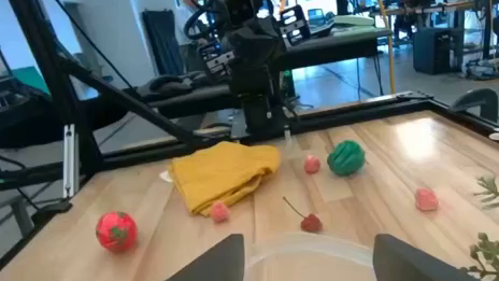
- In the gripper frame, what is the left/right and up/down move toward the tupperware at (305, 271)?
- right: 0.5 inches, then down: 5.8 inches
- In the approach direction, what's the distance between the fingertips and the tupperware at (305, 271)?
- 8.0 inches
